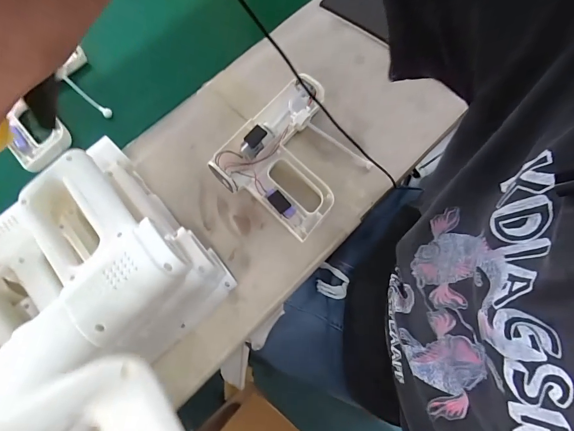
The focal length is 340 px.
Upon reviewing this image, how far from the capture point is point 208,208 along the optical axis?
50.8 centimetres

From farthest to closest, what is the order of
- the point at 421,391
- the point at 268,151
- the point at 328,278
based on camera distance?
the point at 328,278 → the point at 268,151 → the point at 421,391

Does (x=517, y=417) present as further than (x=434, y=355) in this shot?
No

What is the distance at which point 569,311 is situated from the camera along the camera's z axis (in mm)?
225

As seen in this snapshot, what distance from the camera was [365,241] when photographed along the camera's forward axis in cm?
65.0

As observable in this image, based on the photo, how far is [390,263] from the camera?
591 millimetres

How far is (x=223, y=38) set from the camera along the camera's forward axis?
611mm

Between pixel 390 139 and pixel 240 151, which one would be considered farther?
pixel 390 139

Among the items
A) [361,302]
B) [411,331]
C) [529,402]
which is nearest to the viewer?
[529,402]

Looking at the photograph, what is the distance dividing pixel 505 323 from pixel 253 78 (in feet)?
1.68

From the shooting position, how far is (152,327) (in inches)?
14.33

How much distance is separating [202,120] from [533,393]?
0.51 m

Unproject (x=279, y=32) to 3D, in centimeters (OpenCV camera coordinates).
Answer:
(-1.6, -33.2, 62.1)

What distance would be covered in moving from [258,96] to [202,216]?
0.24 m

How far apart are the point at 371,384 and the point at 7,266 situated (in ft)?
1.73

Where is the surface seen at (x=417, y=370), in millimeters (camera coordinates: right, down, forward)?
(142, 170, 386)

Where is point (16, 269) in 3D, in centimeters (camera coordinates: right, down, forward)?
(-32.9, 6.6, 39.3)

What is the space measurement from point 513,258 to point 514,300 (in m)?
0.04

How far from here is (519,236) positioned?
0.27 meters

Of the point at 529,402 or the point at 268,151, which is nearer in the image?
the point at 529,402

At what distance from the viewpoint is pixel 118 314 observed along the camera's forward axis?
29.2 cm

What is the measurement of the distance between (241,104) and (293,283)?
318 millimetres

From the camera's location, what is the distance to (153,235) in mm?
304
